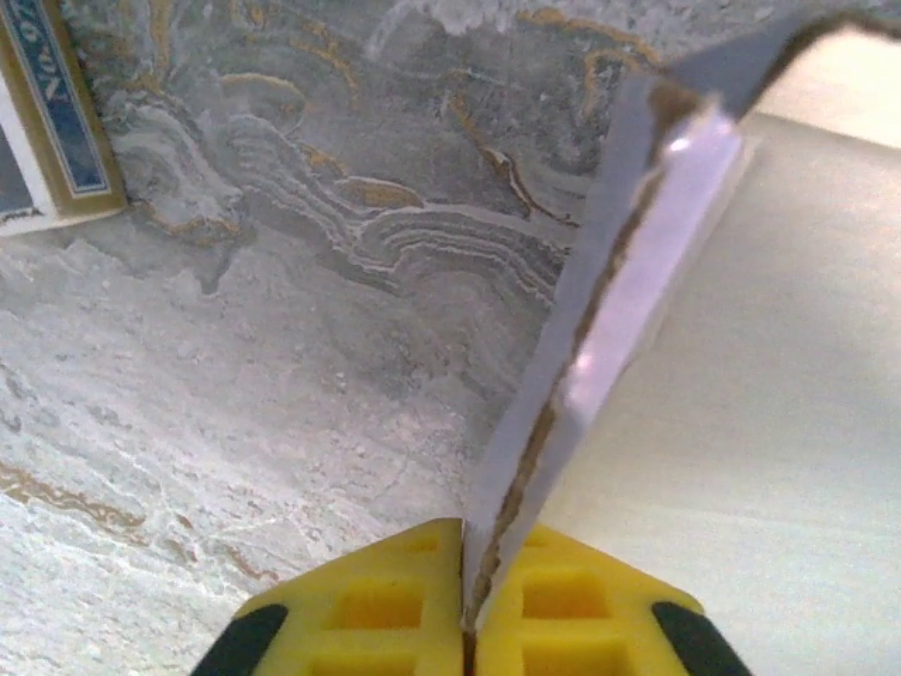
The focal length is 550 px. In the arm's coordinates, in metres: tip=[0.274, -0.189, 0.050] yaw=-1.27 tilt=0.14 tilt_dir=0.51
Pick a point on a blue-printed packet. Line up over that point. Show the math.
Blue-printed packet: at (41, 113)
Where the gripper would land: (469, 444)
Offset right in the picture ≈ -0.072 m
Offset up in the picture ≈ 0.071 m
Picture right, in the arm's axes = (cos(yaw), sin(yaw)) = (cos(-1.27), sin(-1.27)) = (0.296, -0.955)
Picture up, in the arm's axes = (-sin(yaw), cos(yaw)) = (0.955, 0.296)
Move = offset right × picture right + offset up × picture up = -0.072 × (0.296, -0.955) + 0.071 × (0.955, 0.296) = (0.046, 0.090) m
New position = tip + move = (0.274, -0.189) + (0.046, 0.090) = (0.320, -0.099) m
Length of the move = √(0.046² + 0.090²) = 0.101 m
Already lined up (within 0.02 m)? 0.101 ≥ 0.02, so no
